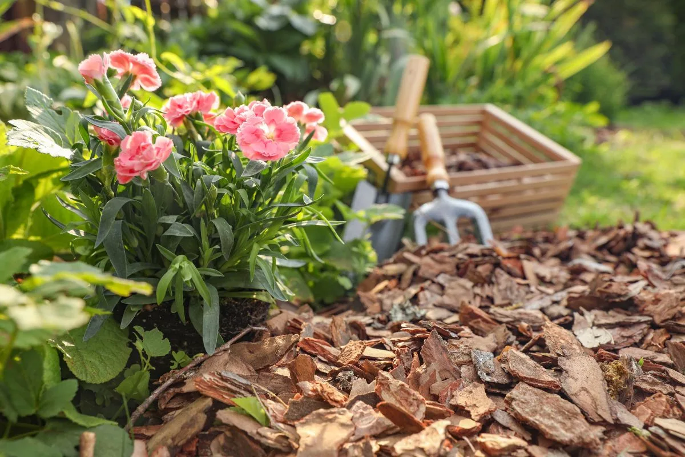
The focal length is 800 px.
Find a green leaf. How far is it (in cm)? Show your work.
Pixel: (89, 277)
Edge pixels: (31, 265), (150, 291)
Size in pixels = √((150 − 31)² + (291 − 265)²) = 122 px
True size ≈ 8.2 cm
Distance from the camera = focal length × true size / size in pixels = 800 × 8.2 / 122 = 53.8 cm
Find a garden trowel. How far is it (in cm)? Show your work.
Pixel: (394, 157)
Edge pixels: (379, 260), (418, 57)
Size in pixels = √((418 − 379)² + (260 − 57)²) = 207 px
True size ≈ 27.0 cm
Distance from the camera = focal length × true size / size in pixels = 800 × 27.0 / 207 = 104.3 cm
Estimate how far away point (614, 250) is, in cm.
98.2
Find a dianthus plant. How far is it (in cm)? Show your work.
Pixel: (181, 191)
Edge pixels: (27, 105), (315, 256)
Size in pixels = √((315 − 27)² + (256 − 105)²) = 325 px
True size ≈ 27.8 cm
Distance from the camera = focal length × true size / size in pixels = 800 × 27.8 / 325 = 68.4 cm
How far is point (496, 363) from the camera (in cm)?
70.5
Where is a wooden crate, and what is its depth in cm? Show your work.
Pixel: (486, 186)
Edge pixels: (345, 127), (571, 186)
Size in pixels = √((571 − 345)² + (186 − 127)²) = 234 px
True size ≈ 33.2 cm
Distance from the camera = focal length × true size / size in pixels = 800 × 33.2 / 234 = 113.5 cm
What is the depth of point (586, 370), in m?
0.688
